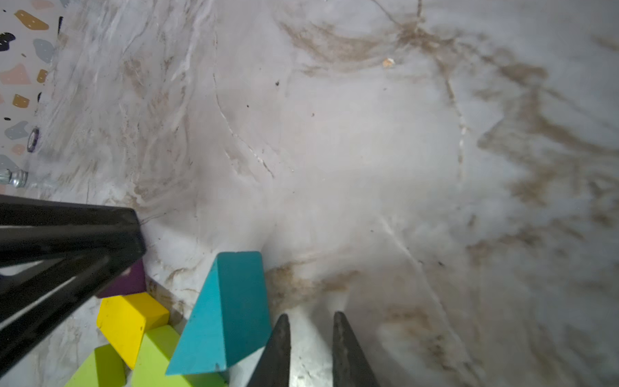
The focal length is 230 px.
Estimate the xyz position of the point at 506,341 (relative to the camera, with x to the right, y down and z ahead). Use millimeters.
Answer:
(62, 43, 71)

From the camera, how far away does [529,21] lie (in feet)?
0.269

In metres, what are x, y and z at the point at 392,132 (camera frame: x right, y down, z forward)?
(0.036, -0.025, 0.100)

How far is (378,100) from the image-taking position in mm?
105

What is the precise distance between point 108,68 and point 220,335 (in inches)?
13.46

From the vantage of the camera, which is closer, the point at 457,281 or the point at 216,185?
the point at 457,281

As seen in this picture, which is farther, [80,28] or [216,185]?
[80,28]

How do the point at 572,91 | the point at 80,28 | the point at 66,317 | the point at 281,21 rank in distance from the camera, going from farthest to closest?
the point at 80,28, the point at 281,21, the point at 66,317, the point at 572,91

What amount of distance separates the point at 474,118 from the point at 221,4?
19.7 cm

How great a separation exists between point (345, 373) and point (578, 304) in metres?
0.070

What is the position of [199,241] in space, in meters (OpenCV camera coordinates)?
(-0.071, 0.029, 0.149)

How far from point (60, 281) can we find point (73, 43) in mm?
451

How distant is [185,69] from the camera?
0.633ft

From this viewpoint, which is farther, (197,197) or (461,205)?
(197,197)

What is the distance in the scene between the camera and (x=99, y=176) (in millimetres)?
242

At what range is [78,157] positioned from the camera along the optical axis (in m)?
0.282

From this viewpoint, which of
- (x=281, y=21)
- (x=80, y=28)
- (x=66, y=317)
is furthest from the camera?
(x=80, y=28)

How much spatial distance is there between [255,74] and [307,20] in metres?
0.043

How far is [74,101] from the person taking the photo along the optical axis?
1.065ft

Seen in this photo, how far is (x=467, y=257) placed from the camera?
80 millimetres

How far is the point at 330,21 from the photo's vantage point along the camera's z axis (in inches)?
4.98

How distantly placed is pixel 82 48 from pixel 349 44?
1.461 ft

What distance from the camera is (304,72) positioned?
5.10 inches
